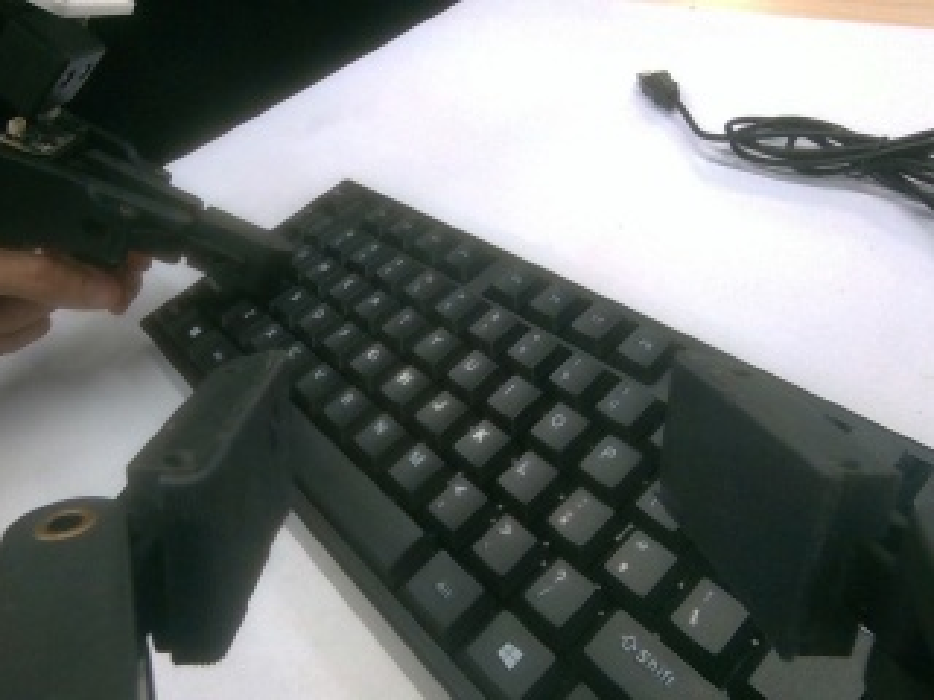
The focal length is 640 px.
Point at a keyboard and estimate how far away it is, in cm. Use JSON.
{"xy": [483, 386], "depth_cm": 20.9}
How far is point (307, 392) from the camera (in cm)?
22.8
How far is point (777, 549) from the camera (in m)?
0.074
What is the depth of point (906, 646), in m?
0.061
